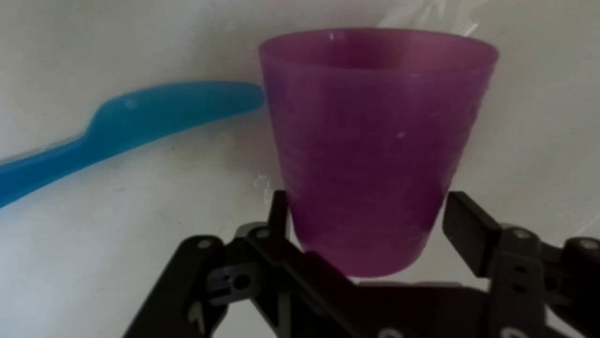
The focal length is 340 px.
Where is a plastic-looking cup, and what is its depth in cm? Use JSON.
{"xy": [376, 90], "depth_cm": 8.8}
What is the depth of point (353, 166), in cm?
10.4
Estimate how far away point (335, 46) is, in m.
0.15
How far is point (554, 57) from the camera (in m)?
0.16
